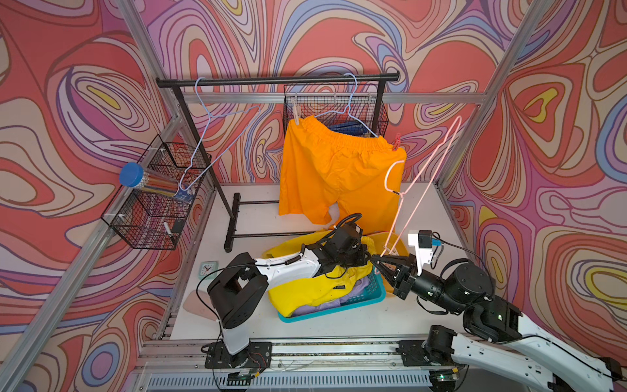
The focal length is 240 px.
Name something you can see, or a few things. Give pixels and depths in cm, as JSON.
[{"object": "black clothes rack", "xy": [234, 234], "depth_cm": 104.3}]
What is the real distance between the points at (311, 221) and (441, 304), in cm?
66.3
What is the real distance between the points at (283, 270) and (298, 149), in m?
0.469
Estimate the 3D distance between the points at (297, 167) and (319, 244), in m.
0.353
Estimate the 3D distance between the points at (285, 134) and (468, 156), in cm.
80.5
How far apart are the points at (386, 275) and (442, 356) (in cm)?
30.6
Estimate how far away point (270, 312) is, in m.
0.734
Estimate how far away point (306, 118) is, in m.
0.757
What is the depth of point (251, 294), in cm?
45.2
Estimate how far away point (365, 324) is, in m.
0.816
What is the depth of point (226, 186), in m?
1.252
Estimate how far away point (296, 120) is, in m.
0.773
